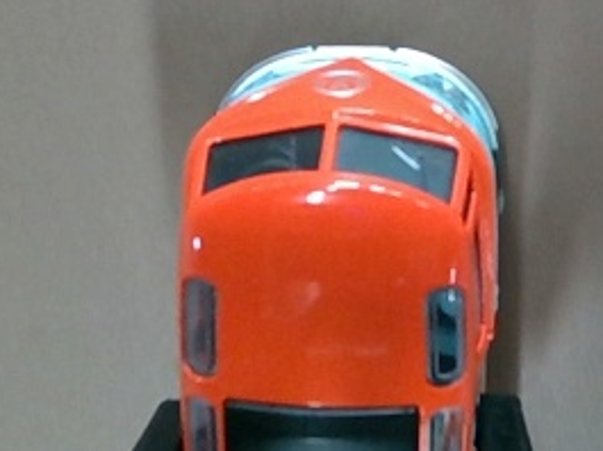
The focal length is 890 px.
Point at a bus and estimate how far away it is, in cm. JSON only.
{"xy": [340, 197], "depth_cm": 11.9}
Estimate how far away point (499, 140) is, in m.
0.16
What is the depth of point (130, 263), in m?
0.18
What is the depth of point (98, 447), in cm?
18.5
